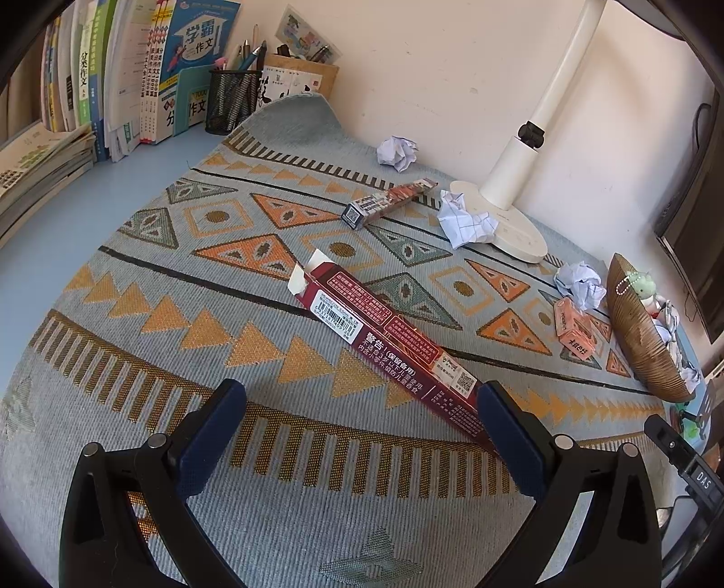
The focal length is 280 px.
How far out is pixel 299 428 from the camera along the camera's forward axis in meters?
0.111

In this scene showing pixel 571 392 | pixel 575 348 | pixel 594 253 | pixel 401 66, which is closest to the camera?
pixel 571 392

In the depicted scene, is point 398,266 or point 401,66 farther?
point 401,66

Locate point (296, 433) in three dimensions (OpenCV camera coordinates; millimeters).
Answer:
(-27, 57, 109)

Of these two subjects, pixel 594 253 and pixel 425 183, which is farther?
pixel 594 253

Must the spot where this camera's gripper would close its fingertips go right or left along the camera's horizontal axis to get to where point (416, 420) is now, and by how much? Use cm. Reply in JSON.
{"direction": "right", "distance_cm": 3.0}

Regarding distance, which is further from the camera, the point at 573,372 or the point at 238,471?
the point at 573,372

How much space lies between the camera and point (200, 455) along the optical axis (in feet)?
0.210

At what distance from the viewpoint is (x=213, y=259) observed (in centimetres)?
15.8

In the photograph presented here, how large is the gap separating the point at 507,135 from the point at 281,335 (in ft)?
1.357

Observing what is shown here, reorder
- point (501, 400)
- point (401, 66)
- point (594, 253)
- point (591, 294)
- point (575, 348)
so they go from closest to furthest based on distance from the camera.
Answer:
point (501, 400)
point (575, 348)
point (591, 294)
point (401, 66)
point (594, 253)

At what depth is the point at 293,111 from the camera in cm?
26.1

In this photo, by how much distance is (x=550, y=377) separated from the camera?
0.579 feet

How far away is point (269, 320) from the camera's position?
14.3cm

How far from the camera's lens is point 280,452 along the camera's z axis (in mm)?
101

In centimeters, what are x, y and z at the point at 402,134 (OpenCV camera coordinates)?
(6.4, -24.5, 35.1)

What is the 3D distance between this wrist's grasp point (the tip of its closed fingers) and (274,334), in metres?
0.047

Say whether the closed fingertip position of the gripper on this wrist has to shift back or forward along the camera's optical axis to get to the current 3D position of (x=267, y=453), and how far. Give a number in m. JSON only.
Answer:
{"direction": "back", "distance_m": 0.031}

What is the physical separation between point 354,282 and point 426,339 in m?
0.049

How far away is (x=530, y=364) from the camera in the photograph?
17.9cm

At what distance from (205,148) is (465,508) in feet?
1.328

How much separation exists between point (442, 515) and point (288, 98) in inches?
14.78

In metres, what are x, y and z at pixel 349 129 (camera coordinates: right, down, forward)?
(-0.014, -0.255, 0.355)

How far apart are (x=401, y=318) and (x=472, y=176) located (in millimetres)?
349

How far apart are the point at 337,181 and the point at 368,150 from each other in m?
0.131

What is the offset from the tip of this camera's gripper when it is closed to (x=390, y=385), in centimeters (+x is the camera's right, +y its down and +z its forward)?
(1.6, 0.8, 0.8)

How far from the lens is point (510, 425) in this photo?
7.6cm
